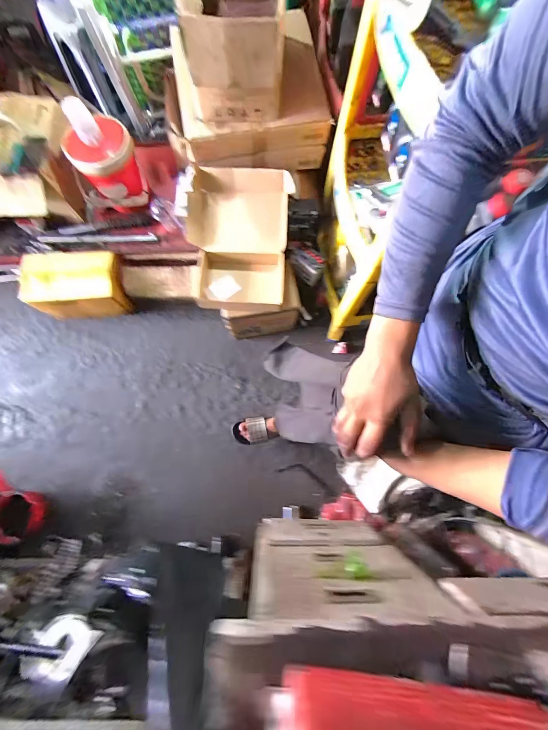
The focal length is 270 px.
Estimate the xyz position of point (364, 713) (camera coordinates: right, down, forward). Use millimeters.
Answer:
(96, 371, 291)

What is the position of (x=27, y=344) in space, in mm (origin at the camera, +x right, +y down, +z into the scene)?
(-1167, -99, 1298)

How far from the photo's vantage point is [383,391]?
31.6 cm

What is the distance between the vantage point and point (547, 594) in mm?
525

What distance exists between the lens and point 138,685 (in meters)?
0.717

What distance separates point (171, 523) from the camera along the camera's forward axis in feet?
3.624

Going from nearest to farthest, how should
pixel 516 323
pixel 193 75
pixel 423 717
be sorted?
1. pixel 516 323
2. pixel 423 717
3. pixel 193 75

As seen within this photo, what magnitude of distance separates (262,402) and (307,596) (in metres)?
0.746

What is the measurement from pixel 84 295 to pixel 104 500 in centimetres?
83.9

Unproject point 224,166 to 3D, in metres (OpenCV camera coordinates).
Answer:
(-0.168, -0.677, 0.934)

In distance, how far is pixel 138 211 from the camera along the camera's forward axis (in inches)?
47.07

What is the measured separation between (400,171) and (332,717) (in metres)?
1.089

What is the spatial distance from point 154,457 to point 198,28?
1.361 meters

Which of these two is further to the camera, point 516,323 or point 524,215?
point 524,215

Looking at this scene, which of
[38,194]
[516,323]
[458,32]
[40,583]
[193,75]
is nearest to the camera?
[516,323]

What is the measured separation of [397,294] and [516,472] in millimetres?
249

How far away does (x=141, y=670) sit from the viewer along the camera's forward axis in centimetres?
75.2

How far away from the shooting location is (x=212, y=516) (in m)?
1.146

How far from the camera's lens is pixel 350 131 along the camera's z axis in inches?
32.34

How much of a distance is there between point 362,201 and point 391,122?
268 millimetres

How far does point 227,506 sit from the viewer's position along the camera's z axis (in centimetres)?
118.3

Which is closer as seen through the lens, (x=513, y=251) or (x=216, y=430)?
(x=513, y=251)

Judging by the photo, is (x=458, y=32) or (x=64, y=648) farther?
(x=64, y=648)
